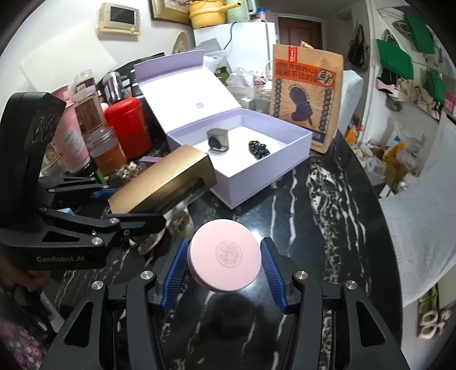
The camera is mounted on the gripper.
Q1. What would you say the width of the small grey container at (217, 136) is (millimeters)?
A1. 43 millimetres.

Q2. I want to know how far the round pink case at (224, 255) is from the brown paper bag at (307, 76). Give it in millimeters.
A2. 362 millimetres.

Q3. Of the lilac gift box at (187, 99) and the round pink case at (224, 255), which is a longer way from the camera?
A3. The lilac gift box.

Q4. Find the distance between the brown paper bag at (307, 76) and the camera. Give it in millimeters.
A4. 266 millimetres.

